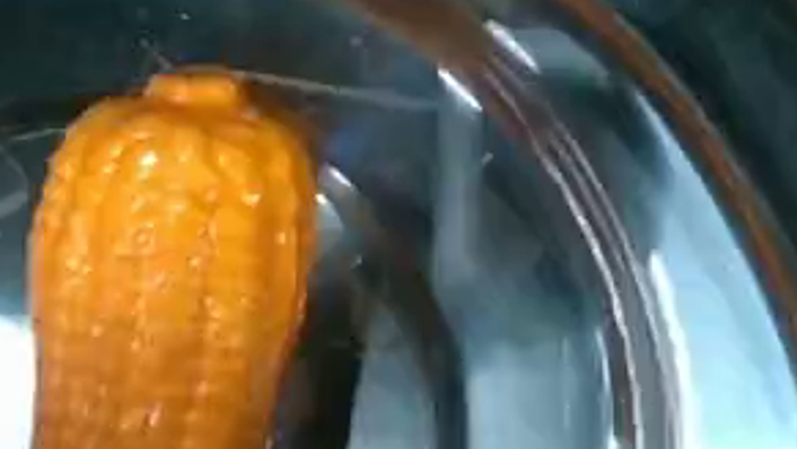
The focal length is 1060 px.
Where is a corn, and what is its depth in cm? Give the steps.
Location: (152, 390)
Edge pixels: (34, 427), (272, 446)
Size in pixels = sqrt((272 - 34)**2 + (446 - 427)**2) = 239 px
Physical size ~ 4.0 cm
Depth = focal length * physical size / size in pixels = 1060 * 4.0 / 239 = 17.7 cm
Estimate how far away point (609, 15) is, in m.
0.199
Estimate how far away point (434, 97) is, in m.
0.219
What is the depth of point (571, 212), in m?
0.216
